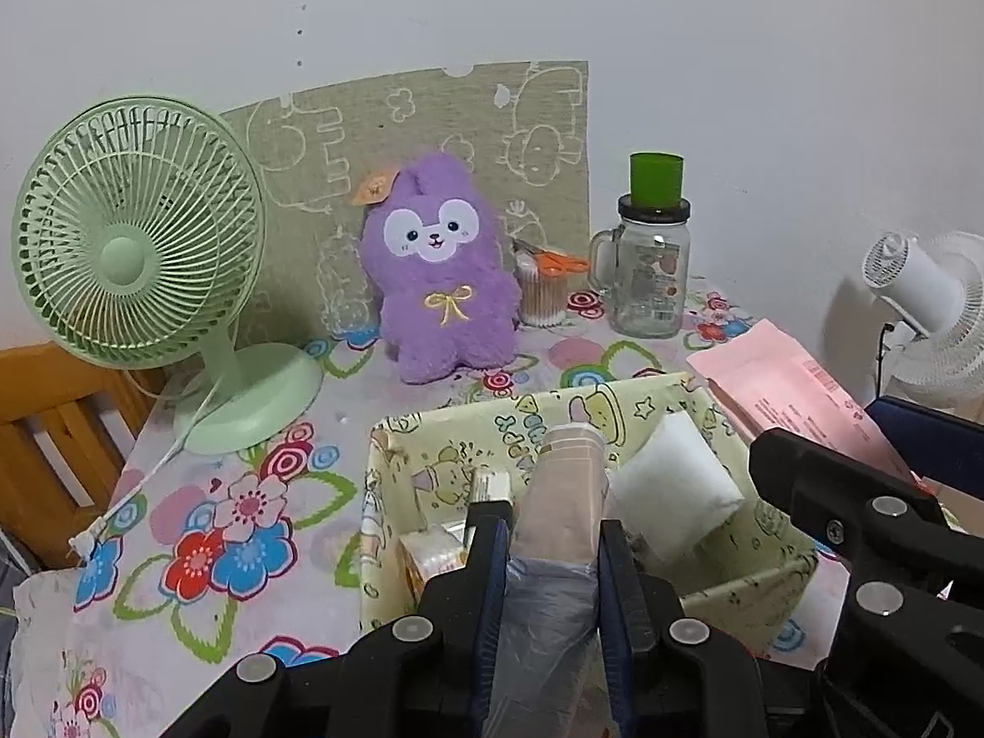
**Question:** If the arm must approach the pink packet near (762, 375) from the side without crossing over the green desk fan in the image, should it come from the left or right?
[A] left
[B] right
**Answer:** B

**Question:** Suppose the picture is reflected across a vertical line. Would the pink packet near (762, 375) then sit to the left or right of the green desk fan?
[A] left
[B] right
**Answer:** A

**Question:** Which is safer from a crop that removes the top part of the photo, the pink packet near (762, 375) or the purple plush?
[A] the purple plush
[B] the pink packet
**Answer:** B

